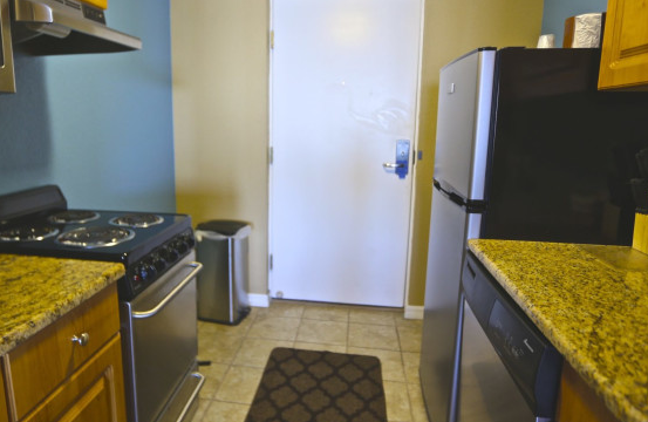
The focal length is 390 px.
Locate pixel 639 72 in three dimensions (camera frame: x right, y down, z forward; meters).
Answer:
(0.80, -0.36, 1.05)

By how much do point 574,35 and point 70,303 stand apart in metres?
1.77

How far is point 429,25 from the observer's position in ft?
8.17

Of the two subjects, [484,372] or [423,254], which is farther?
[423,254]

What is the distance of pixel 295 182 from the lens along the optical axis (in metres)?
2.82

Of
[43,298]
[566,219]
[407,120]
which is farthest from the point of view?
[407,120]

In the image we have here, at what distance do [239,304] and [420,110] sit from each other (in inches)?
70.3

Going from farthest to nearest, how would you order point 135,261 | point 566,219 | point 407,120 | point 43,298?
point 407,120, point 566,219, point 135,261, point 43,298

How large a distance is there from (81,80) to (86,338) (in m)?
1.38

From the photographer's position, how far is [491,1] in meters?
2.44

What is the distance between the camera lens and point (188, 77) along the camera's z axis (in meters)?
2.70

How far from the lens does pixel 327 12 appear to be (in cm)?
257

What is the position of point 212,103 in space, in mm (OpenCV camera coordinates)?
(-807, -773, 2727)

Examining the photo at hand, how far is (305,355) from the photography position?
235 centimetres

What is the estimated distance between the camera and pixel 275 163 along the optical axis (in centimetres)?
281

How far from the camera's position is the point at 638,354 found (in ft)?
2.33

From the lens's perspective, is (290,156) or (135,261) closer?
(135,261)

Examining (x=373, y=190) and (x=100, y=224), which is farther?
(x=373, y=190)

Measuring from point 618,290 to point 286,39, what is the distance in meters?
2.34

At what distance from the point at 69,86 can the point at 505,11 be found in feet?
8.22

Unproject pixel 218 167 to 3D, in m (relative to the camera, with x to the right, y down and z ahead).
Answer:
(-0.78, -0.33, 2.81)

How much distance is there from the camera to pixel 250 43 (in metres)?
2.63

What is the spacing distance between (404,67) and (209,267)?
1.85 m
